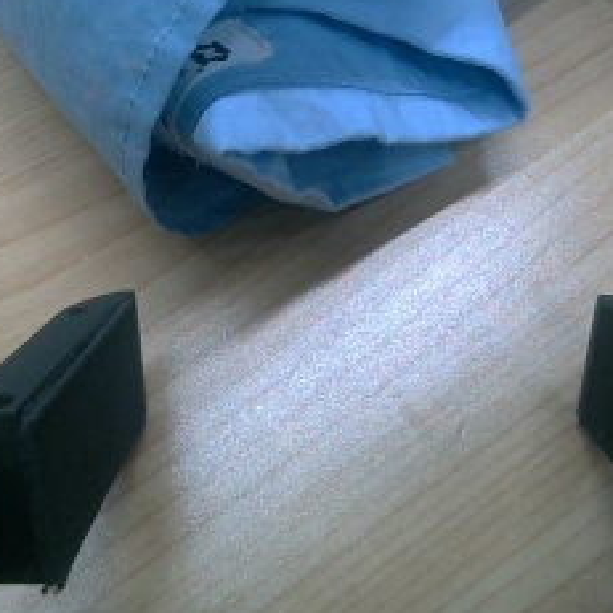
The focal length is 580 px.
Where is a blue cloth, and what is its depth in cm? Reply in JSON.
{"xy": [293, 94], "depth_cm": 9.4}
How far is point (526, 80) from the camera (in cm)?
14.3
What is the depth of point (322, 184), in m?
0.106
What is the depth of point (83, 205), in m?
0.125
